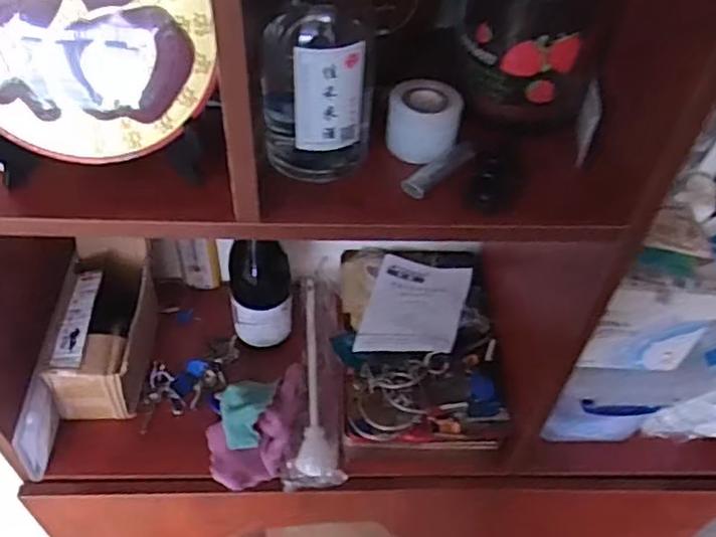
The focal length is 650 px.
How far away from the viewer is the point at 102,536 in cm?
85.3

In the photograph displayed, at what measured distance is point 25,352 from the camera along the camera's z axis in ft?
2.750

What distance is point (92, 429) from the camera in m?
0.817

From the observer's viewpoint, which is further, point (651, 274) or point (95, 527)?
point (95, 527)

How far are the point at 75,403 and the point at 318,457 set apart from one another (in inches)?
11.63

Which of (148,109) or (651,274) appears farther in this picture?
(651,274)

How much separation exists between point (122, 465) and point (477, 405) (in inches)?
17.56

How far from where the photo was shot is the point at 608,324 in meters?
0.653

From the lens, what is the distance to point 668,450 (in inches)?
34.44

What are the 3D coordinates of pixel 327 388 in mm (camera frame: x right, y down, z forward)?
(-40, 158, 859)

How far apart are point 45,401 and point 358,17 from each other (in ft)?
1.853

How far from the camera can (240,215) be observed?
1.573 ft

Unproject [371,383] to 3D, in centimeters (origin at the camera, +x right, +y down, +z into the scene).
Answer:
(1.7, 14.2, 80.6)

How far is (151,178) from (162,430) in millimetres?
441

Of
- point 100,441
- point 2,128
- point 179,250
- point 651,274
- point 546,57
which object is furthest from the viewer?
point 179,250

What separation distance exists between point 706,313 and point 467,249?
0.373m

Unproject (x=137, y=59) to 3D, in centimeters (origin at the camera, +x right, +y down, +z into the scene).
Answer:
(-14.9, -14.1, 44.1)

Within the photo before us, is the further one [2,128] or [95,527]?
[95,527]

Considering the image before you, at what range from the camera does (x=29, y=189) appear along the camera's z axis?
1.612 feet

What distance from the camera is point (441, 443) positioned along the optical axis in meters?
0.771

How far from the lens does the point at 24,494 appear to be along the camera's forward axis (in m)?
0.778

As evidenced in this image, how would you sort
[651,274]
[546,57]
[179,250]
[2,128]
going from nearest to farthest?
1. [2,128]
2. [546,57]
3. [651,274]
4. [179,250]

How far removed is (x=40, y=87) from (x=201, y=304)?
55.3 cm
